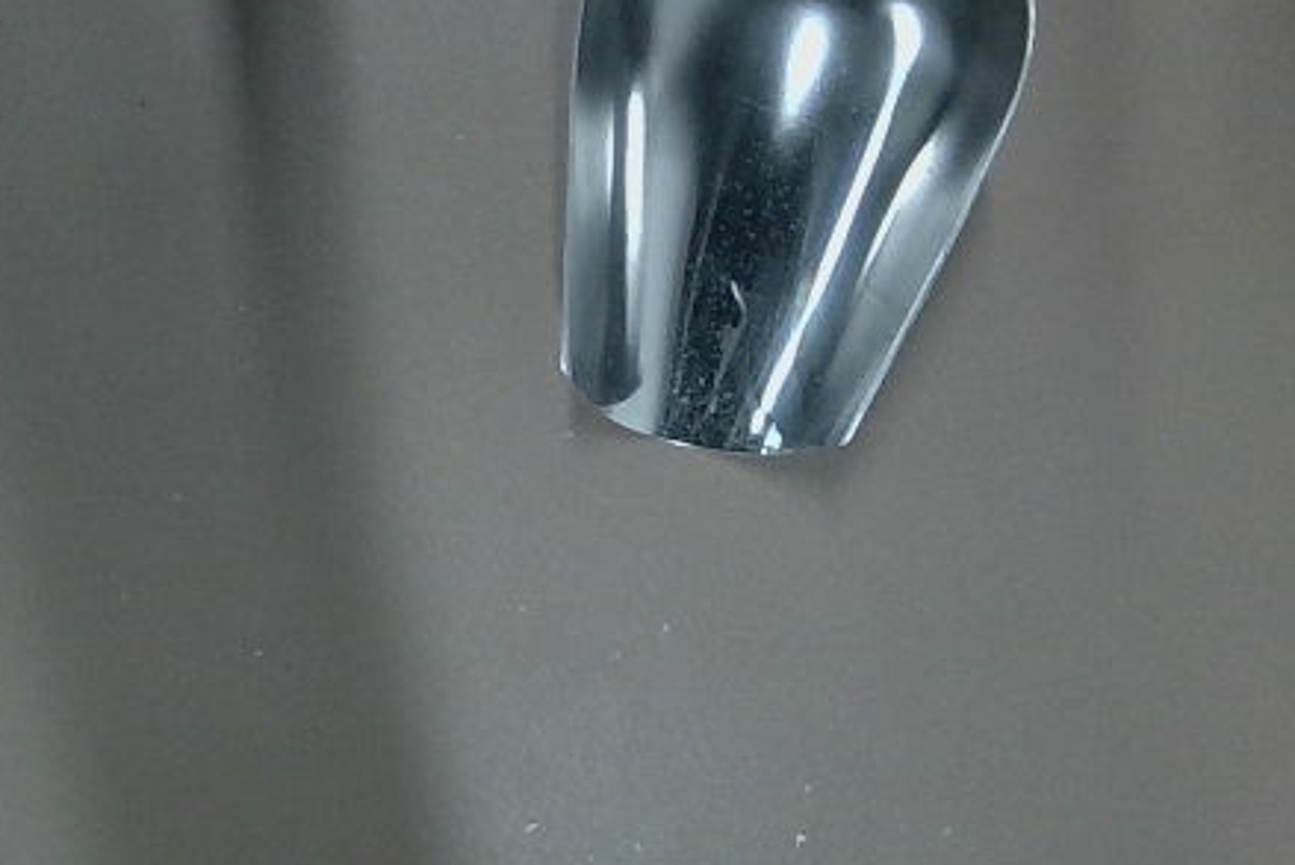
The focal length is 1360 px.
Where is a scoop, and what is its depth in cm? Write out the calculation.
Location: (803, 28)
Edges: (582, 14), (1023, 73)
Size in the image = √((1023 - 582)² + (73 - 14)²) = 445 px
Actual size ≈ 9.9 cm
Distance = focal length · actual size / size in the image = 1360 · 9.9 / 445 = 30.3 cm
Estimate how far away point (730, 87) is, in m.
0.31
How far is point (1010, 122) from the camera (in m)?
0.30
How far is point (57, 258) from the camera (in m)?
0.34
